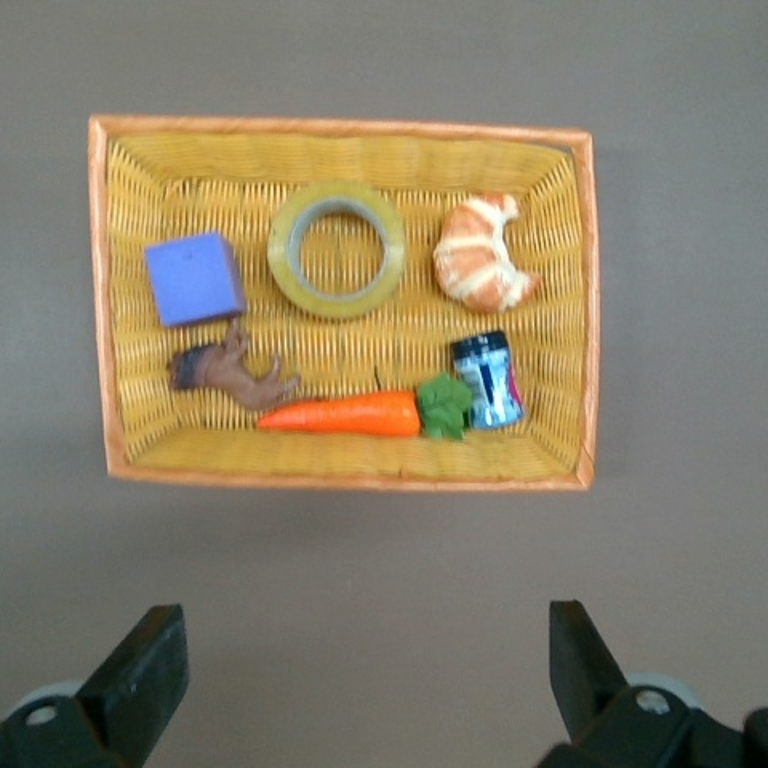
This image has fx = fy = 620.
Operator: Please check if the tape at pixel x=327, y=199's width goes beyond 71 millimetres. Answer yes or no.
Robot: yes
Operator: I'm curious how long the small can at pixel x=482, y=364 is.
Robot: 76 millimetres
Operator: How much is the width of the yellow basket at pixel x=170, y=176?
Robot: 393 millimetres
